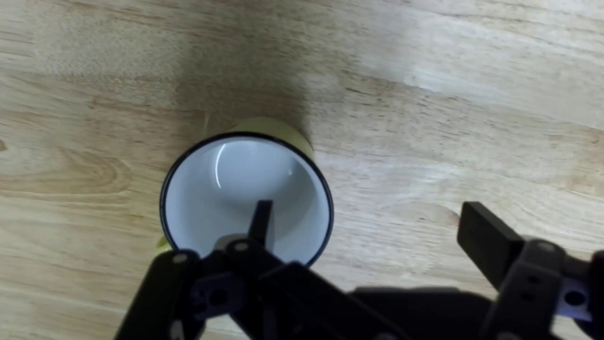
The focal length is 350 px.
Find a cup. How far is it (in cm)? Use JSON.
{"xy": [250, 165], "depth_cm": 26.6}
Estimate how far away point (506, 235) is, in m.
0.126
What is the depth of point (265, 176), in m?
0.269
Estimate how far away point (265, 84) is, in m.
0.254
